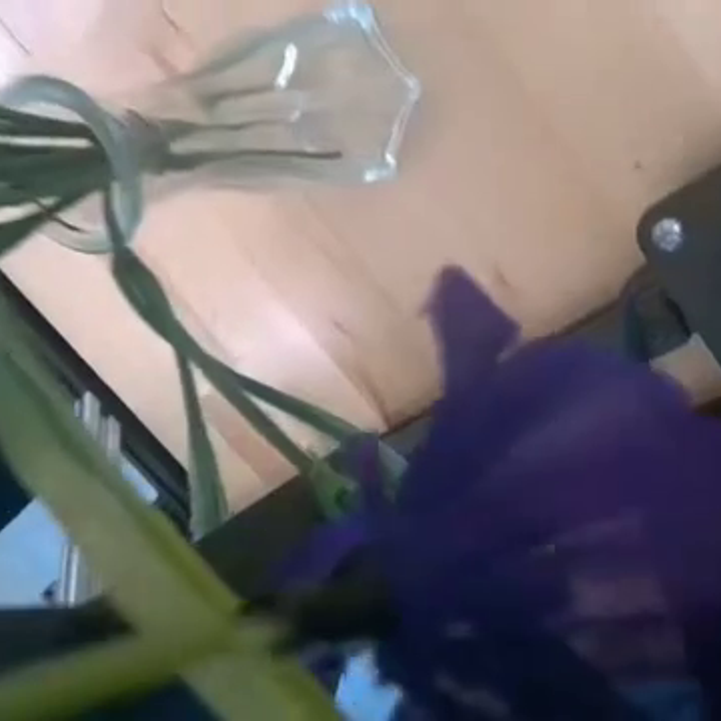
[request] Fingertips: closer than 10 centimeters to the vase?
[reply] no
